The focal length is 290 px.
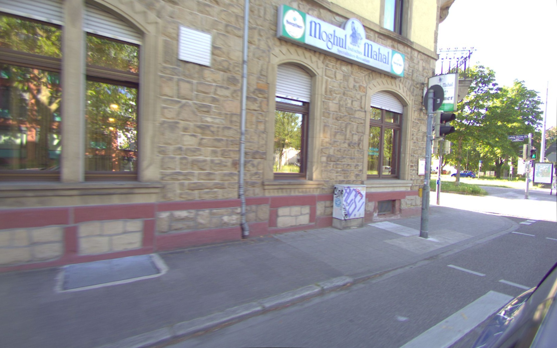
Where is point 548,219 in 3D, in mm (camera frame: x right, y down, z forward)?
(9096, 1545, 9571)

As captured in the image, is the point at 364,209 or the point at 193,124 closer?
the point at 193,124

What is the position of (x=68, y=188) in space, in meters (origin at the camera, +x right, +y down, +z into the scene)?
(-2.81, 0.23, 3.93)

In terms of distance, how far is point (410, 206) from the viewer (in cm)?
888

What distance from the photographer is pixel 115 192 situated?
428cm

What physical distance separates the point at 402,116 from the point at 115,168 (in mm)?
7950

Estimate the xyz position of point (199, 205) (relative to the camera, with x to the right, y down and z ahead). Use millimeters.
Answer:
(-1306, 577, 4987)

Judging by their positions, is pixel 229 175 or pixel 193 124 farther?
pixel 229 175

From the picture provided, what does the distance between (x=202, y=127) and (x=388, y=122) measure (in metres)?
5.81

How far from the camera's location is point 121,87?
4.86 meters

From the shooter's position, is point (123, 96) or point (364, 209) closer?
point (123, 96)

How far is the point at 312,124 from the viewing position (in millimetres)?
6750

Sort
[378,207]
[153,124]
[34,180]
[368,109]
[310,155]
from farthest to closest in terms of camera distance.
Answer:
[378,207]
[368,109]
[310,155]
[153,124]
[34,180]

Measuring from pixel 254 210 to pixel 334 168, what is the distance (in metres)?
2.37

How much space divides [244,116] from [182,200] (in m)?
1.90

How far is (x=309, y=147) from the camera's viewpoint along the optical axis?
6.81 m

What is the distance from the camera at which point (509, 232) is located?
7.33m

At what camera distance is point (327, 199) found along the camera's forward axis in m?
6.84

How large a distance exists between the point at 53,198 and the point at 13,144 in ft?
3.46

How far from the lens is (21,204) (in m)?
3.69

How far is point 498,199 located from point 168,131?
17192mm

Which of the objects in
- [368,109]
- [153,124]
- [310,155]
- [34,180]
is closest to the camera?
[34,180]

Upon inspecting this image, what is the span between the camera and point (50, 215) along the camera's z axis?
3.85m
